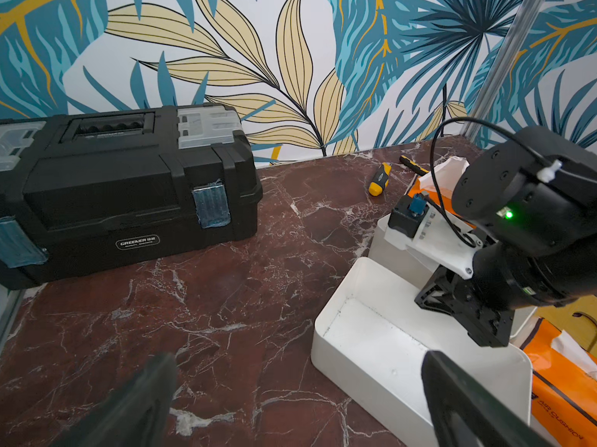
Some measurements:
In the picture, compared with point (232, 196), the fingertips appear lower.
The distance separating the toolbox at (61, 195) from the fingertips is 38.4 centimeters.
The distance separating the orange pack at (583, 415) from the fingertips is 38.0 centimeters.
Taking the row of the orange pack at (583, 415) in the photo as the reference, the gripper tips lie above it.
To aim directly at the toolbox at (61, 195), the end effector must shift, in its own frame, down.
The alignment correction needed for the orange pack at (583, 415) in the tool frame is 30.2 centimeters right and 21.1 centimeters down.
